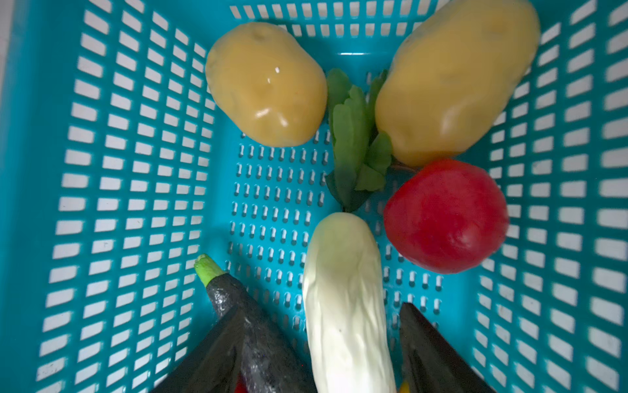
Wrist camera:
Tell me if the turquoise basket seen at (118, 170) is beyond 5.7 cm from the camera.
Yes
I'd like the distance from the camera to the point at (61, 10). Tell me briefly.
Around 9.9 cm.
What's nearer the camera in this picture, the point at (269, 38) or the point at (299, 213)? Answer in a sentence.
The point at (269, 38) is closer to the camera.
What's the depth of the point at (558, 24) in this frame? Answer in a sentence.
I'd say 10.8 cm.
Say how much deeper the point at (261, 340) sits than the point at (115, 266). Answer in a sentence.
The point at (261, 340) sits 2.1 cm further back.
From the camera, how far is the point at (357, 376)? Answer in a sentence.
Its depth is about 10.8 cm.
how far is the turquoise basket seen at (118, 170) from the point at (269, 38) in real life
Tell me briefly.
Looks like 11.2 cm.
